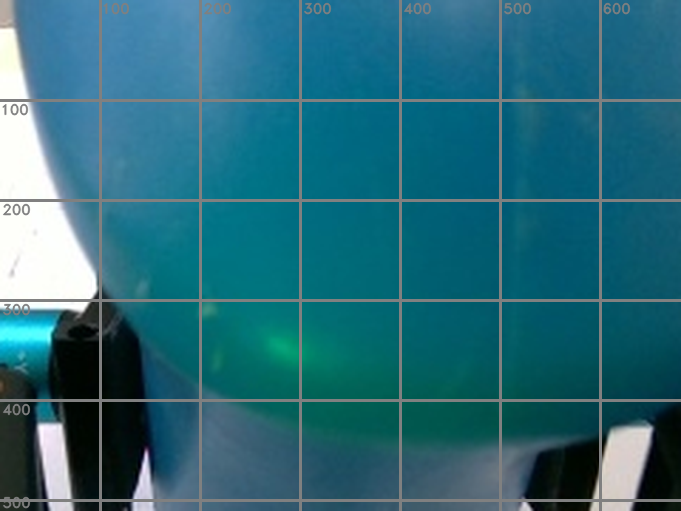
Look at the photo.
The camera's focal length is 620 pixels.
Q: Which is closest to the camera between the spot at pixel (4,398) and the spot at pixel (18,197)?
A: the spot at pixel (4,398)
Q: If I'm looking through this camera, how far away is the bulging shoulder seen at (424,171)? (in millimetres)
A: 53 millimetres
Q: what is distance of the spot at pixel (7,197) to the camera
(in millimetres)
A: 264 millimetres
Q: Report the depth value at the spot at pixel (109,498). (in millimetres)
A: 86 millimetres
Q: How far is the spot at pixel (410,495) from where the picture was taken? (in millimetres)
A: 70 millimetres
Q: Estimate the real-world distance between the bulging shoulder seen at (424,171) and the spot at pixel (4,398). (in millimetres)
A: 53 millimetres
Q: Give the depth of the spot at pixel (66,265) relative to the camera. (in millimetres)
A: 234 millimetres
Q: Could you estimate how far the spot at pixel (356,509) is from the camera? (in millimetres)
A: 70 millimetres
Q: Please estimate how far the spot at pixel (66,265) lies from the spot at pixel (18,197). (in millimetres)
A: 57 millimetres
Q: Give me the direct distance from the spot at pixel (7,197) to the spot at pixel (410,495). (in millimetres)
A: 257 millimetres
